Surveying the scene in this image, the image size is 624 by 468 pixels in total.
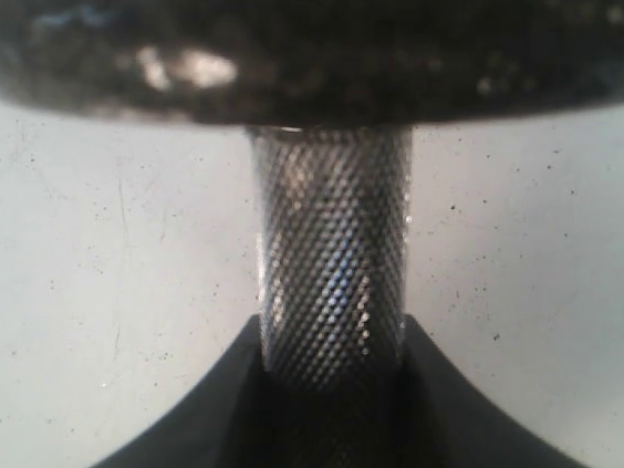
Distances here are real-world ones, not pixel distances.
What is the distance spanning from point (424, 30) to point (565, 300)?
138 mm

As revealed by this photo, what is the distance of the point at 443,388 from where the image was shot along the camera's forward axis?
8.5 centimetres

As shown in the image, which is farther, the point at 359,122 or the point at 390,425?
the point at 390,425

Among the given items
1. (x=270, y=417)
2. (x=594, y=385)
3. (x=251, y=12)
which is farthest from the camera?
(x=594, y=385)

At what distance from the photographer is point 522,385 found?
174mm

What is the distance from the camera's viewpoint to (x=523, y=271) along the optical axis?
174 mm

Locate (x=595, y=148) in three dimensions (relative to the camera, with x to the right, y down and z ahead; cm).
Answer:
(9.1, -2.7, 17.4)

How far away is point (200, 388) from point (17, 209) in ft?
0.393

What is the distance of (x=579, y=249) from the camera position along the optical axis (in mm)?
174

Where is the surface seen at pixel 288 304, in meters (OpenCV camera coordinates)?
(-0.004, 0.011, 0.086)

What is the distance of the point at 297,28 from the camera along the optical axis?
60mm

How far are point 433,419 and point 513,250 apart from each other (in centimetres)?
11.0

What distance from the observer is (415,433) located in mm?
85

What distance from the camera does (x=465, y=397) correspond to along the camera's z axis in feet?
0.272

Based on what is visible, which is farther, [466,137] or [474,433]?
[466,137]

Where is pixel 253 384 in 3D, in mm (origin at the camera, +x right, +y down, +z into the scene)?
(-9, 24, 89)

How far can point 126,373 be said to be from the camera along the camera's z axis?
0.574 feet

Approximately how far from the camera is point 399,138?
0.081 m

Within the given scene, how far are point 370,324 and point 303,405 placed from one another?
17 mm

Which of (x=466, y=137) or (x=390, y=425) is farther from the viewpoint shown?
(x=466, y=137)

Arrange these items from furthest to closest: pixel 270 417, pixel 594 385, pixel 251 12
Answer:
pixel 594 385, pixel 270 417, pixel 251 12

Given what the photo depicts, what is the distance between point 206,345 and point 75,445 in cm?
5.0

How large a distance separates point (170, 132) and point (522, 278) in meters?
0.121
